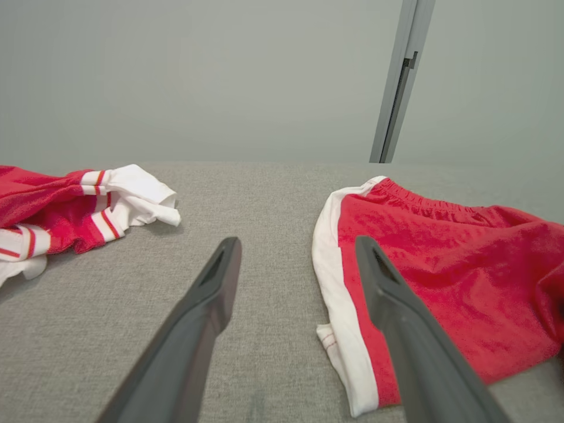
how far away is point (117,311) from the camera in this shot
About 7.9 inches.
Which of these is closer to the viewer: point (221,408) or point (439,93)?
It's point (221,408).
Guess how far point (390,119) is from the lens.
27.9 inches, roughly.
